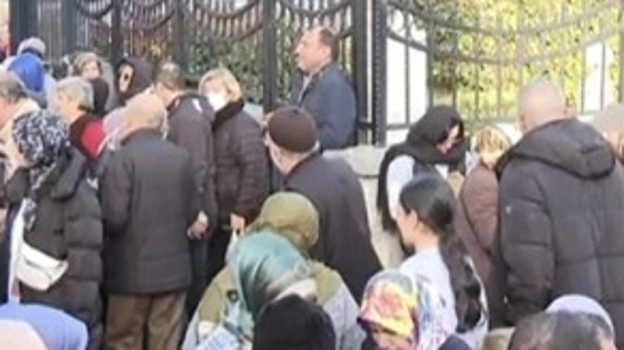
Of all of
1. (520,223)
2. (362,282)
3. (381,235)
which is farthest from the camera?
(381,235)

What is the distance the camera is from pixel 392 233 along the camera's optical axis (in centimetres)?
805

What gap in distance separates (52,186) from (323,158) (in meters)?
1.35

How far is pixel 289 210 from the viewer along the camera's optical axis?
632cm

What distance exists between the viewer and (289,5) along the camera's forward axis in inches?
439

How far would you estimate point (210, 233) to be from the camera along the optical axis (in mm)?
8614

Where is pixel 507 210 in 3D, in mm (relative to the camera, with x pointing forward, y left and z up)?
(6698, -793, -144)

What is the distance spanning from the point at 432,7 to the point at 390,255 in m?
3.68

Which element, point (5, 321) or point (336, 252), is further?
point (336, 252)

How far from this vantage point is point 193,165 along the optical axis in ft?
26.9

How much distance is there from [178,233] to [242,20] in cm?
403

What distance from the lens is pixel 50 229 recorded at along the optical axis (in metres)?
7.24

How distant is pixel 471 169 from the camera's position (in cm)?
770

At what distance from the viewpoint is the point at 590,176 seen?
263 inches

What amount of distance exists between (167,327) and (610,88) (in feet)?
16.2

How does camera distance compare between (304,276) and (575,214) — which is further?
(575,214)

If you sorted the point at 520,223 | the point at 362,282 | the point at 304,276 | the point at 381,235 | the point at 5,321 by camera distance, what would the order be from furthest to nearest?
the point at 381,235
the point at 362,282
the point at 520,223
the point at 304,276
the point at 5,321

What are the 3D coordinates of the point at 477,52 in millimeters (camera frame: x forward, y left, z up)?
(11313, -1133, 842)

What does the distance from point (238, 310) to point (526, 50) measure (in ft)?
20.6

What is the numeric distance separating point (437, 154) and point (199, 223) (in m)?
1.23

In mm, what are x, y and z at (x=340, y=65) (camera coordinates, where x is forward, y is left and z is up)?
(10512, -183, 703)

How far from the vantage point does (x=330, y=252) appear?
303 inches
